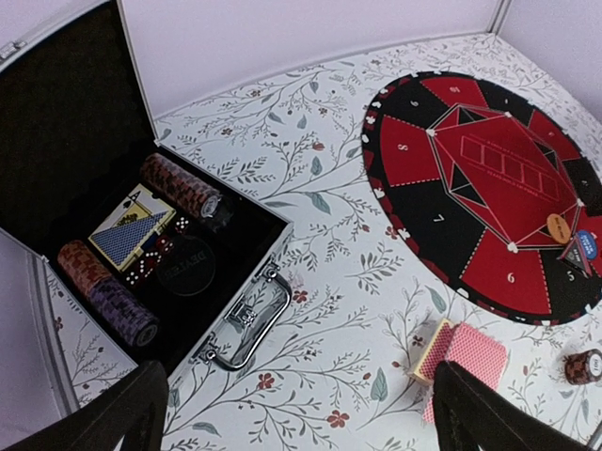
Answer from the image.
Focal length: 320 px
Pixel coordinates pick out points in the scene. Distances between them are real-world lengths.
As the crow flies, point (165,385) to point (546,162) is 23.4 in.
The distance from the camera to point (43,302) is 11.5 in.
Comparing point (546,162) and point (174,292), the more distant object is point (546,162).
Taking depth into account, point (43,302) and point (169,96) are 13.5 in apart.
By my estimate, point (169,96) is 17.4 in from the camera.
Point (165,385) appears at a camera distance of 3.6 in.
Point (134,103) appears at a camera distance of 11.6 in.
